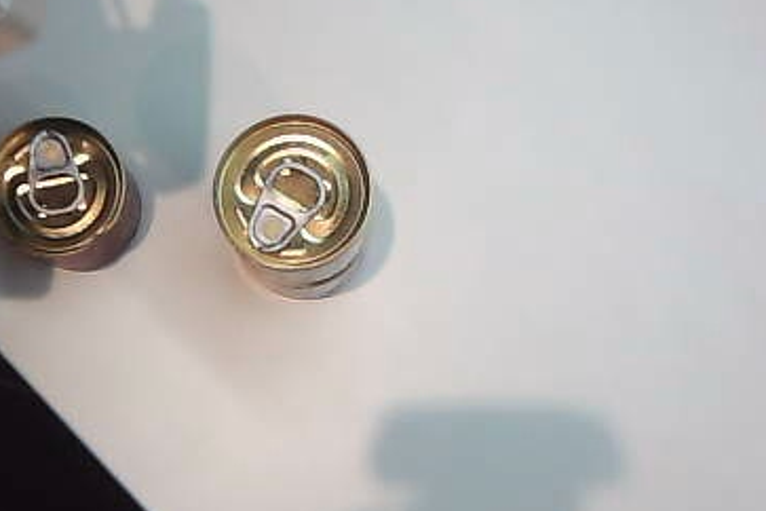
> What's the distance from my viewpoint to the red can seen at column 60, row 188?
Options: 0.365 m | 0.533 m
0.365 m
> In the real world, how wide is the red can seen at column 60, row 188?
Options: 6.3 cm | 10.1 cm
6.3 cm
